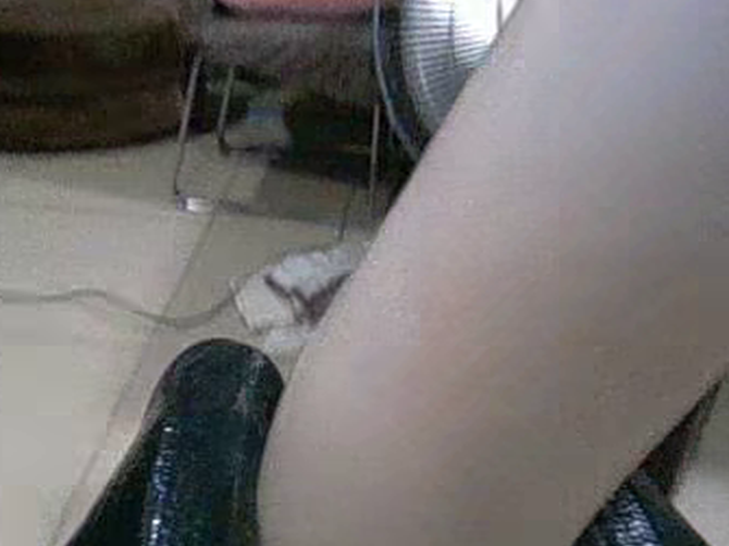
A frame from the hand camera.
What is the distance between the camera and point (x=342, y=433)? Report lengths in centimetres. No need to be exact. Approximately 6 centimetres.
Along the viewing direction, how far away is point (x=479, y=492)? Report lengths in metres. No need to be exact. The depth is 0.06 metres.
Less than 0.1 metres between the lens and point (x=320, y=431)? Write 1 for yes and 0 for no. 1
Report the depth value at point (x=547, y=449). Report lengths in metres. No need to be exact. I'd say 0.06 metres.
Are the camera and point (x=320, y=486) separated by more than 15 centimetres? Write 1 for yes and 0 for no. 0
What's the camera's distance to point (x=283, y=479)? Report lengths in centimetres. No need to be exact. Around 7 centimetres.
